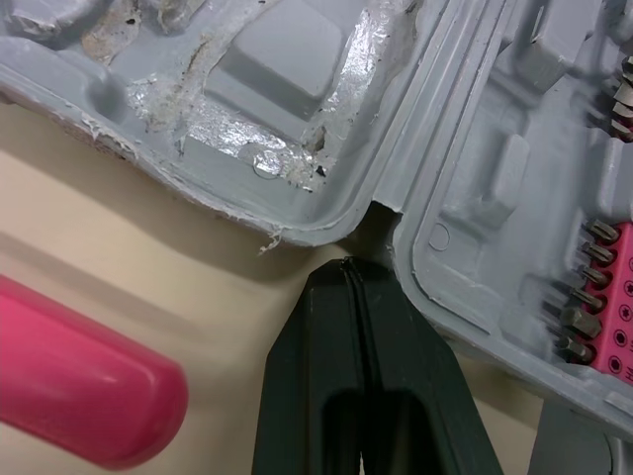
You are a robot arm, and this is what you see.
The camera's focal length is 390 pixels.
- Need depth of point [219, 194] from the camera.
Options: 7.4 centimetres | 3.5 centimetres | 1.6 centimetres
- 7.4 centimetres
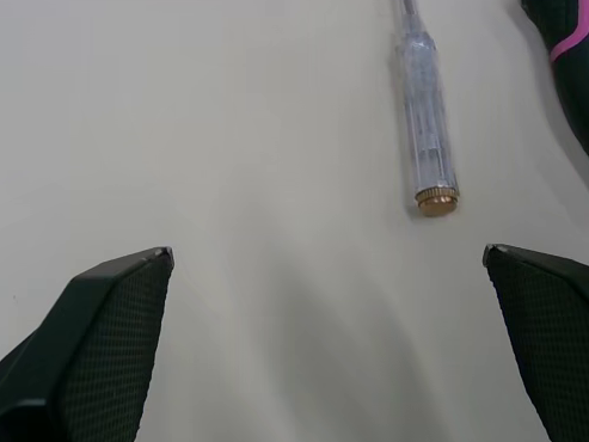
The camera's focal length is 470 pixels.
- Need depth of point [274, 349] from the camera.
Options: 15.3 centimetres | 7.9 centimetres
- 15.3 centimetres
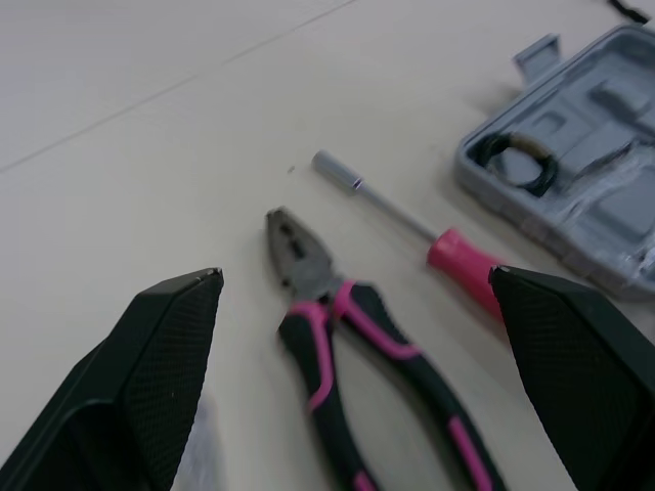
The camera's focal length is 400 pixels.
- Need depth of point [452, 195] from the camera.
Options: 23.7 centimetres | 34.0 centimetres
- 23.7 centimetres
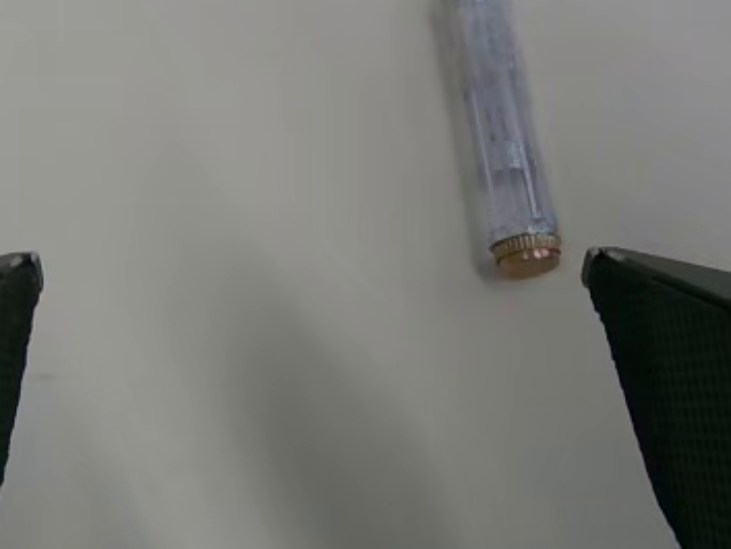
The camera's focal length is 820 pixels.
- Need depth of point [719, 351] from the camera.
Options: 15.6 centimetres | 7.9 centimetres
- 7.9 centimetres
